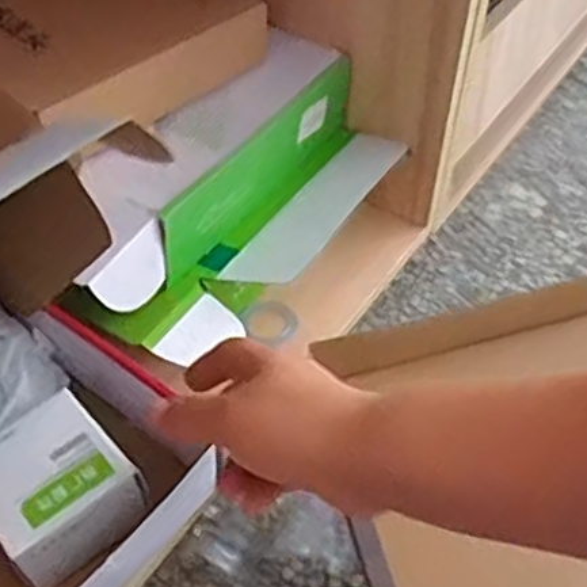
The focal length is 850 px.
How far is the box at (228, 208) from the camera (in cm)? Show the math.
Endpoints: (63, 298), (348, 97)
Actual size ≈ 26.0 cm
Size in the image = √((348 - 63)² + (298 - 97)²) = 349 px
Distance = focal length · actual size / size in the image = 850 · 26.0 / 349 = 63.3 cm
